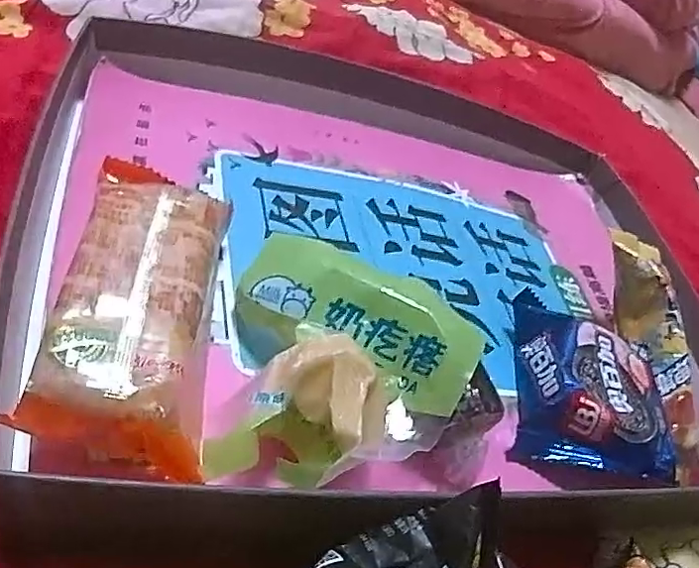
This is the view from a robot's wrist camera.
[request] Along the viewing direction, how far away is pixel (81, 522)?
[reply] 11.2 cm
[request] Check whether the distance from the camera to pixel (618, 8) is below 160 cm. Write 1 for yes and 0 for no.
[reply] 1
[request] Is distance camera to pixel (677, 222) smaller than 70 cm? Write 1 for yes and 0 for no.
[reply] 1
[request] What's the as-the-crow-flies distance from pixel (677, 222) to pixel (7, 53)?
[reply] 44.1 cm
[request] Tell me how far into the scene pixel (334, 322) sits, measured from the camera.
[reply] 18.2 cm
